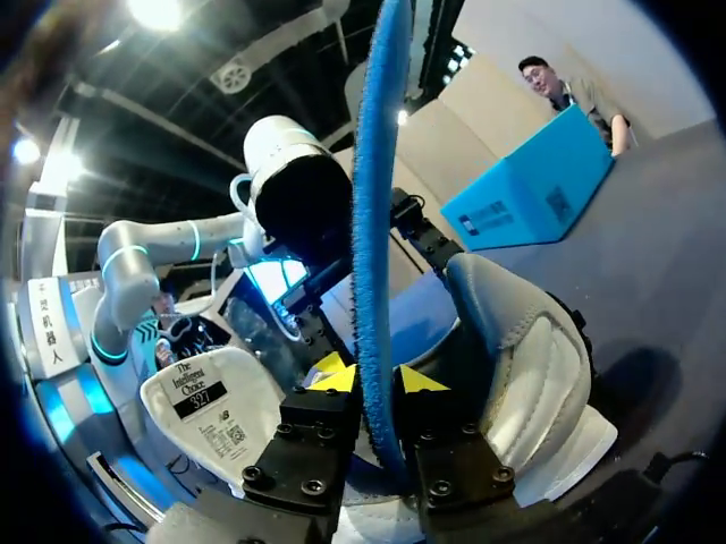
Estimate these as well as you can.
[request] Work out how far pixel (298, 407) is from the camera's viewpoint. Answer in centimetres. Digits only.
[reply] 7.2
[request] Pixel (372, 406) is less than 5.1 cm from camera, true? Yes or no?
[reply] No
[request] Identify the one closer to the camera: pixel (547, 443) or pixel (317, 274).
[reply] pixel (547, 443)
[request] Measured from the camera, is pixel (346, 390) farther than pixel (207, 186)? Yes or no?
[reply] No
